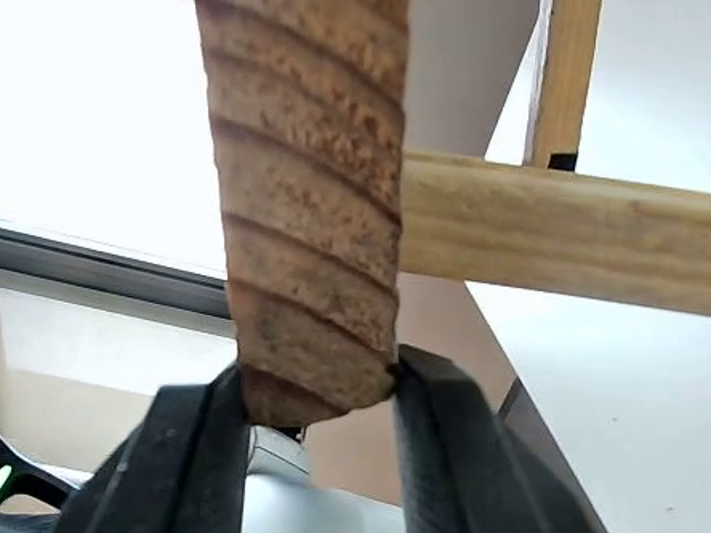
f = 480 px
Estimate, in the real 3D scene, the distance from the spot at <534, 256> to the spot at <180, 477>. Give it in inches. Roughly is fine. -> It comes to 3 in.
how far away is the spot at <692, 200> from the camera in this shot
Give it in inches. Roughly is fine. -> Approximately 4 in.
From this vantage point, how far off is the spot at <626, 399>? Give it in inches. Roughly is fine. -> 16 in from the camera.
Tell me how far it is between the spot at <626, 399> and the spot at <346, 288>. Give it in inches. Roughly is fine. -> Estimated: 16 in.
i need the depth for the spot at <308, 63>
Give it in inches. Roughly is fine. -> 3 in.
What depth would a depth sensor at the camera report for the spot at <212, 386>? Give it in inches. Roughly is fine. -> Depth: 3 in.
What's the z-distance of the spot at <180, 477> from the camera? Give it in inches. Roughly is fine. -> 2 in.
